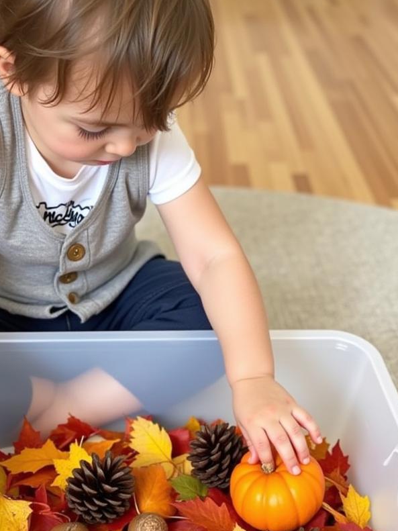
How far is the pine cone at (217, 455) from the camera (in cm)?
74.9
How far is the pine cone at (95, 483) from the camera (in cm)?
71.4
